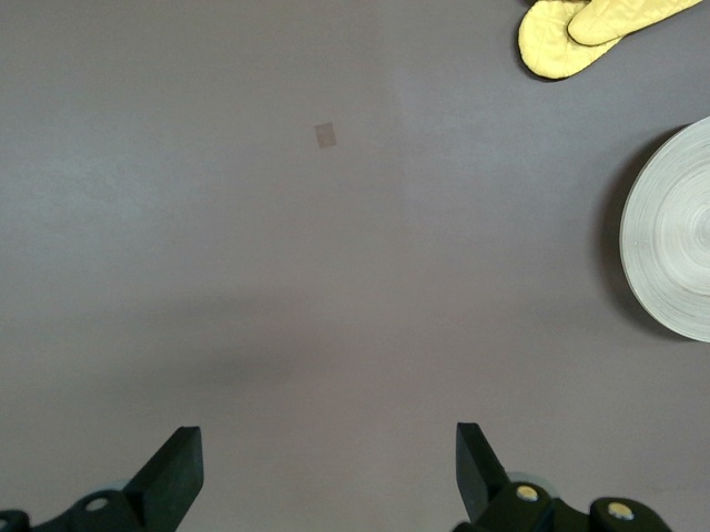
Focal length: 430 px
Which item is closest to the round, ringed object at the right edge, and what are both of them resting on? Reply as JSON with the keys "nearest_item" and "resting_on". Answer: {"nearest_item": "yellow mitt", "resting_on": "grey surface"}
What is the true 3D distance from the yellow quilted oven mitt at (599, 33) to the point at (305, 58) (millimetres)? Answer: 366
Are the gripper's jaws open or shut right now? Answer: The jaws are open, with a wide gap between them.
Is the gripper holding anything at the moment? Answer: No, there is nothing between its jaws.
camera to the yellow quilted oven mitt at (599, 33) distance pls
(in millimetres) Answer: 523
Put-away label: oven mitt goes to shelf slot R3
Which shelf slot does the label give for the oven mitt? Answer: Slot R3
